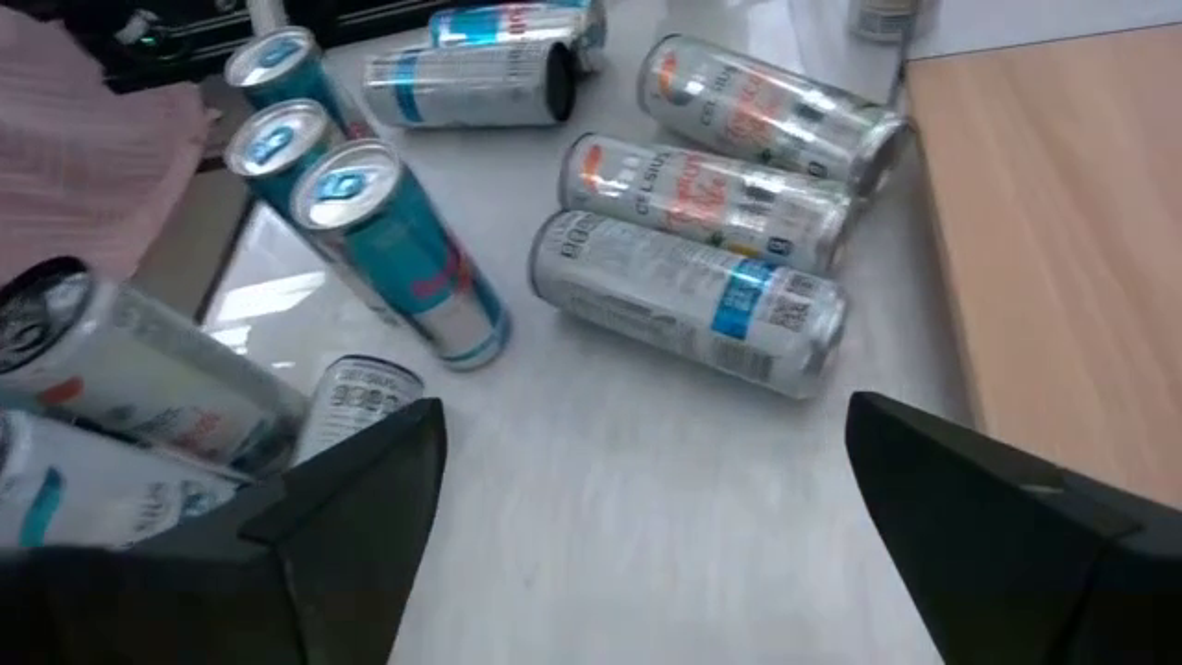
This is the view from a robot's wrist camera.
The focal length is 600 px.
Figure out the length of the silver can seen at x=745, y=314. Around 0.159 m.
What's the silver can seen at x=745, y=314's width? Around 0.054 m.
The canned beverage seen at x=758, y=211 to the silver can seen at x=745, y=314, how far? Around 0.061 m.
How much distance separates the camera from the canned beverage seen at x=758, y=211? Around 0.297 m.
